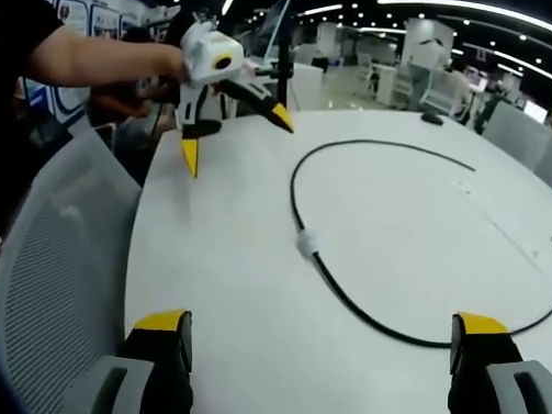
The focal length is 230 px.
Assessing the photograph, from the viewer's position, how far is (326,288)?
230 millimetres

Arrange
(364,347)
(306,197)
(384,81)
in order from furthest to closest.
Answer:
(384,81) > (306,197) > (364,347)

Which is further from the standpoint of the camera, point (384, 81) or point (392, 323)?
point (384, 81)

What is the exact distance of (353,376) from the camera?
0.504ft

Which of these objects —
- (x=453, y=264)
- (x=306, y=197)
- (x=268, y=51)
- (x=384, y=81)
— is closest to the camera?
(x=453, y=264)

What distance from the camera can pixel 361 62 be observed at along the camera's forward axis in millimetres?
3900

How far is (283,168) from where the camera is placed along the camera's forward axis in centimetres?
42.0

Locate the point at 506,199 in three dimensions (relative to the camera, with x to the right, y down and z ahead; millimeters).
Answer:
(527, -16, 339)

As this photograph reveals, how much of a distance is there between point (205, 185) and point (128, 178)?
16.2cm

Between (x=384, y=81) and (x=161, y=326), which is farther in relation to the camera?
(x=384, y=81)

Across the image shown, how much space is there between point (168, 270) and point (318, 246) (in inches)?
7.24

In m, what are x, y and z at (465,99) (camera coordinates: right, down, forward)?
(2.375, -1.410, 2.001)

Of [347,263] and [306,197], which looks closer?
[347,263]

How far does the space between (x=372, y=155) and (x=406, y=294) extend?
0.340 m

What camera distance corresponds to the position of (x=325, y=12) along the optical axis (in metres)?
4.124

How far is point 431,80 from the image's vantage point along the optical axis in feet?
7.261

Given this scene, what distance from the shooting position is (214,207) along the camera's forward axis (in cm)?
33.9

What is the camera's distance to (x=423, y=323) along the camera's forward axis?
0.596 ft

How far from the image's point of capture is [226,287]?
0.766 ft

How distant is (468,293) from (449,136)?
66.7 centimetres

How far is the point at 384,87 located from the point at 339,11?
2888 millimetres

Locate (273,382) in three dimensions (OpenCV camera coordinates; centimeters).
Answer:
(-0.8, 14.7, 15.5)
